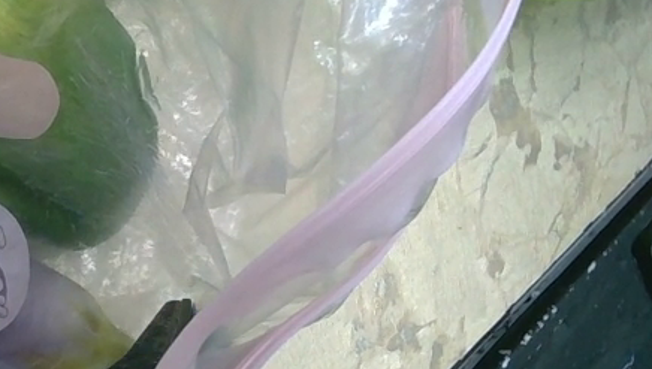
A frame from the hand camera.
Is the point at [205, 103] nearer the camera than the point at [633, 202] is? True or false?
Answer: true
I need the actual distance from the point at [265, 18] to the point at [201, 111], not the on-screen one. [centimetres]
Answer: approx. 3.5 cm
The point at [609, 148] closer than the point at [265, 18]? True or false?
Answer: false
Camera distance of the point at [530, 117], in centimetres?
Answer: approx. 33.7 cm
